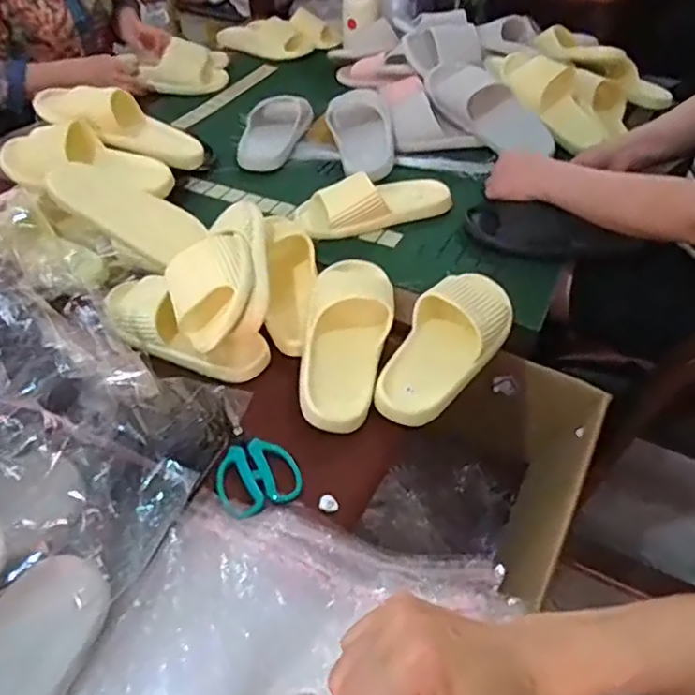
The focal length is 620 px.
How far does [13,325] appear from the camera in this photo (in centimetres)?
59.5

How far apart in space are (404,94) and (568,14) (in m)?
0.535

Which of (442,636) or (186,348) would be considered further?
(186,348)

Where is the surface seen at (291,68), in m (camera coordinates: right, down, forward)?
(-0.141, -0.703, 1.559)

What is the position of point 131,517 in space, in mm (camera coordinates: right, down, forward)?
(-202, 159, 578)

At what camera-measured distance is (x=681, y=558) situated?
123.5 cm

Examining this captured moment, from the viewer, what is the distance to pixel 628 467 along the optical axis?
1.326 m

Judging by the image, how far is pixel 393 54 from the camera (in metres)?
1.307

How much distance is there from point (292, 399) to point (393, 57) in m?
0.891

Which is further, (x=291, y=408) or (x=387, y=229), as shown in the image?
(x=387, y=229)

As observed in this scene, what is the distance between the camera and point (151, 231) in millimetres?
880

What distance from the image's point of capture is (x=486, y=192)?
984mm

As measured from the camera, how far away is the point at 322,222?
3.144 ft

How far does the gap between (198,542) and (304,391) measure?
20.7cm

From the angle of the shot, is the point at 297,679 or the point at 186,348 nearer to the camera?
the point at 297,679

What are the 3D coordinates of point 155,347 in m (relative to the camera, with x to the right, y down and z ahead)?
(-0.236, 0.001, 0.760)

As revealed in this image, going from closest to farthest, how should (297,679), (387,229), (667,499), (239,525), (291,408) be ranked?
(297,679) → (239,525) → (291,408) → (387,229) → (667,499)

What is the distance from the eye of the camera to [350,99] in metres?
1.188

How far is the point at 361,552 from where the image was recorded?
59.7 centimetres

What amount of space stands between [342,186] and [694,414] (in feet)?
1.985

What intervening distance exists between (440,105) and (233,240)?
2.004ft

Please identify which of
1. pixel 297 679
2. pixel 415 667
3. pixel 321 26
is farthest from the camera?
pixel 321 26

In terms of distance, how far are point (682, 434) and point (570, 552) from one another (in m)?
0.376
